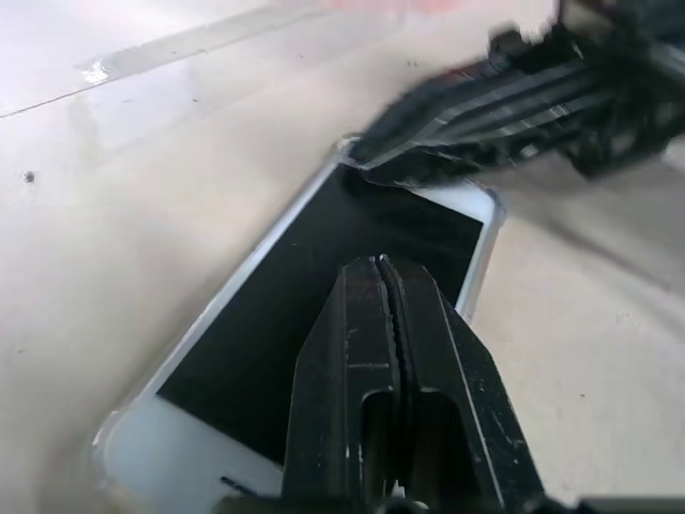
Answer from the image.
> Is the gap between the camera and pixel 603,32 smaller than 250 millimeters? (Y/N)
Y
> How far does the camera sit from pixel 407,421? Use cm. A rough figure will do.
6 centimeters from the camera.
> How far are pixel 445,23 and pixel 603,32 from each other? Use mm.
Close to 123 millimeters.
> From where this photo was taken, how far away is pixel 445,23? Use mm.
Estimated at 219 millimeters.
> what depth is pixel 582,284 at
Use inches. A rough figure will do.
It's roughly 5 inches from the lens.
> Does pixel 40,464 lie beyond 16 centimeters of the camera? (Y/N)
N
